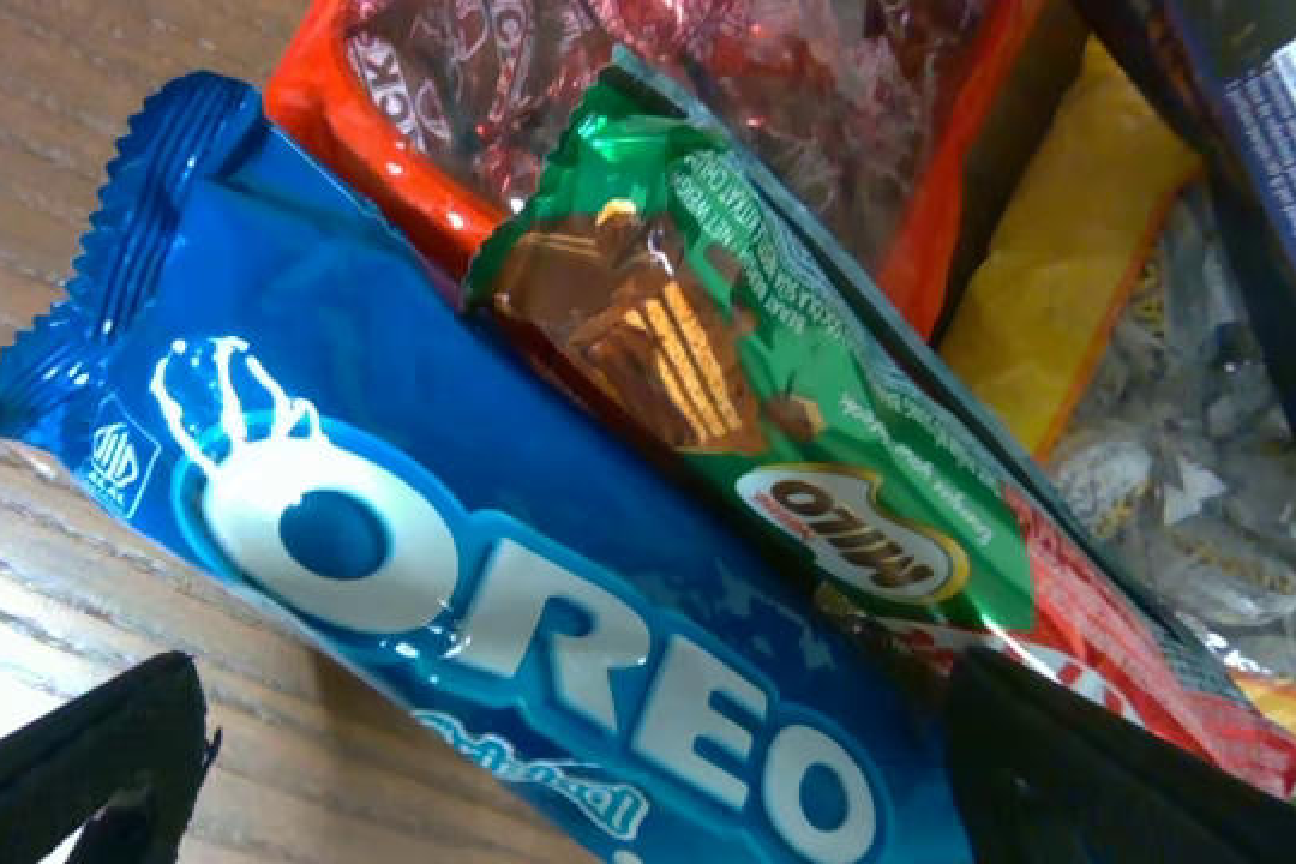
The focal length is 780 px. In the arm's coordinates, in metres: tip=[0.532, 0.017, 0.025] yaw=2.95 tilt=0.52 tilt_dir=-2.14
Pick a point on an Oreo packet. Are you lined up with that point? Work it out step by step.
Oreo packet: at (258, 385)
Spot straight below the gripper: (560, 714)
Offset right in the image ~ -0.034 m
Offset up in the image ~ 0.038 m
Image right, in the arm's axes = (cos(yaw), sin(yaw)) = (cos(2.95), sin(2.95)) = (-0.982, 0.190)
Image up, in the arm's axes = (-sin(yaw), cos(yaw)) = (-0.190, -0.982)
Move = offset right * image right + offset up * image up = -0.034 * (-0.982, 0.190) + 0.038 * (-0.190, -0.982) = (0.026, -0.044) m
Goal = tip + move = (0.532, 0.017) + (0.026, -0.044) = (0.558, -0.027) m
Length of the move = sqrt(0.026**2 + (-0.044)**2) = 0.051 m
Lined up (within 0.02 m)? 0.051 >= 0.02, so no
